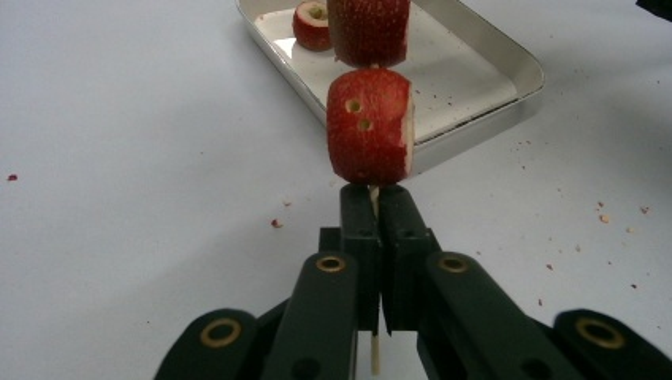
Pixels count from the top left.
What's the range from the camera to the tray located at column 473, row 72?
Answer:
roughly 8.7 inches
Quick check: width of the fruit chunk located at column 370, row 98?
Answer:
roughly 0.8 inches
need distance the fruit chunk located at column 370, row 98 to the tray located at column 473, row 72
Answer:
roughly 6.7 inches
